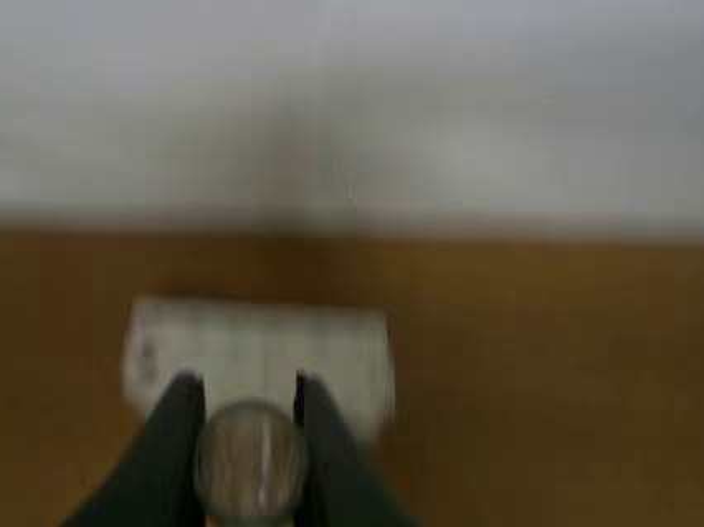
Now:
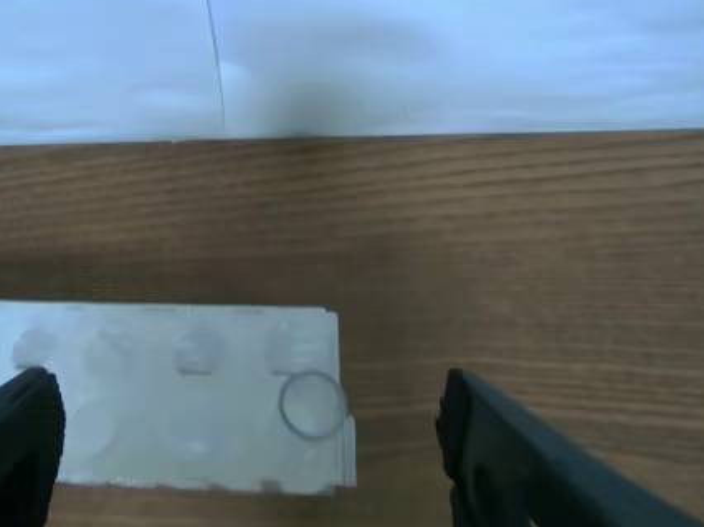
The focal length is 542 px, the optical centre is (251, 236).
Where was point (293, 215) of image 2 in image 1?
[353, 274]
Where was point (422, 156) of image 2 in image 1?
[436, 238]
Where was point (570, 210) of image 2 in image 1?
[528, 278]
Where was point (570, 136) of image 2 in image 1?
[532, 229]
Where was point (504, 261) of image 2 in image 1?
[484, 308]
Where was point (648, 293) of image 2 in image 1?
[572, 331]
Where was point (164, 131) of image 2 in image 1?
[272, 216]
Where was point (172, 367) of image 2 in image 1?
[305, 354]
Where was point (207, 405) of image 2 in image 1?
[323, 372]
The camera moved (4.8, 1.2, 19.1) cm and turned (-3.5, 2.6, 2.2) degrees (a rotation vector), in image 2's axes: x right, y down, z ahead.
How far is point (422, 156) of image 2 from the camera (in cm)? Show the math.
Same point in image 1: (436, 238)
Lens distortion: small
With the camera's turn undone = (436, 238) rotated by (3.5, -2.6, -2.2) degrees = (409, 199)
Parallax in y = 199 − 156 = 43 px
Pixels from centre = 199 − 236 = -37 px
Depth = (focal length × move down − pixels from centre × move ahead) / parallax = (542 × 1.2 − (-37) × 19.1) / 43 = (650.4 − (-706.7)) / 43 = 1357.1 / 43 = 31.6 cm
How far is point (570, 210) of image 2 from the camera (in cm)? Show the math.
Same point in image 1: (528, 278)
Lens distortion: small
With the camera's turn undone = (528, 278) rotated by (3.5, -2.6, -2.2) degrees = (498, 234)
Parallax in x = 498 − 570 = -72 px
Pixels from centre = 498 − 251 = 247 px
Depth = (focal length × move right − pixels from centre × move ahead) / parallax = (542 × 4.8 − 247 × 19.1) / (-72) = (2601.6 − 4717.7) / (-72) = -2116.1 / (-72) = 29.4 cm
